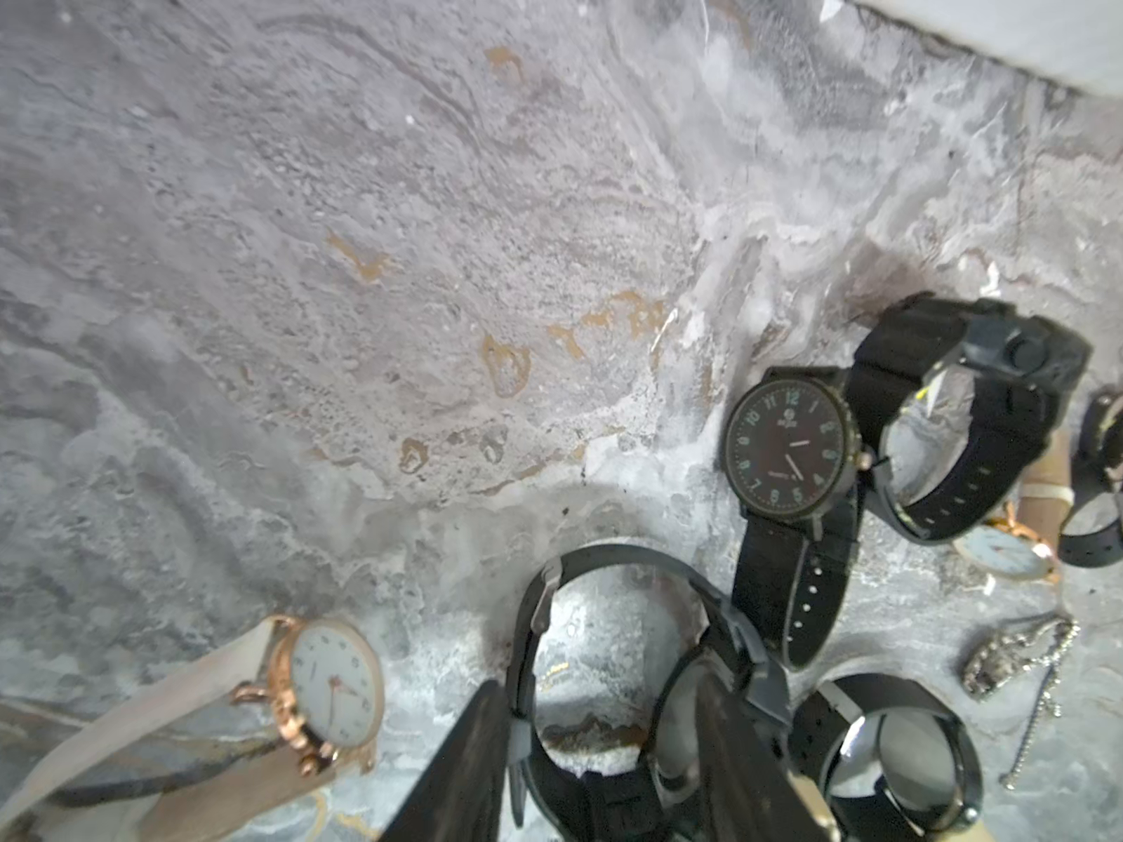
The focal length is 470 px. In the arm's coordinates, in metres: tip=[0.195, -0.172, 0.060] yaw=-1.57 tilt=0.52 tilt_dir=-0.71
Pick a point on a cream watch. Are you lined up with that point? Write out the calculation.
Cream watch: pixel (321, 682)
Going straight down, the gripper lands at: (553, 612)
Gap right in the image: about -0.056 m
Gap up in the image: about -0.003 m
Image right, in the arm's axes = (cos(yaw), sin(yaw)) = (cos(-1.57), sin(-1.57)) = (0.001, -1.000)
Image up, in the arm's axes = (-sin(yaw), cos(yaw)) = (1.000, 0.001)
Move = gap right * image right + gap up * image up = -0.056 * (0.001, -1.000) + (-0.003) * (1.000, 0.001) = (-0.003, 0.056) m
New position = tip + move = (0.195, -0.172) + (-0.003, 0.056) = (0.192, -0.116) m
Distance to move = sqrt((-0.003)^2 + 0.056^2) = 0.056 m
Lined up (within 0.02 m)? 0.056 >= 0.02, so no
